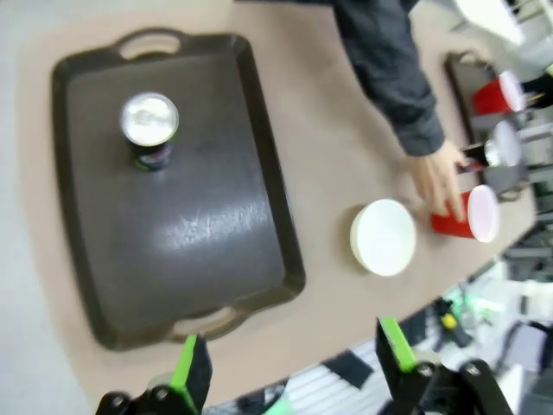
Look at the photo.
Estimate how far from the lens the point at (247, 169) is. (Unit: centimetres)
44.0
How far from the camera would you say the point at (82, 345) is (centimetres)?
33.2
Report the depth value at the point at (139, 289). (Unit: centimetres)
36.9
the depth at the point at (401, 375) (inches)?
3.5
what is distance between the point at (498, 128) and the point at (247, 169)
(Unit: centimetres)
67.9
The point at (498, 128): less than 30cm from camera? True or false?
false
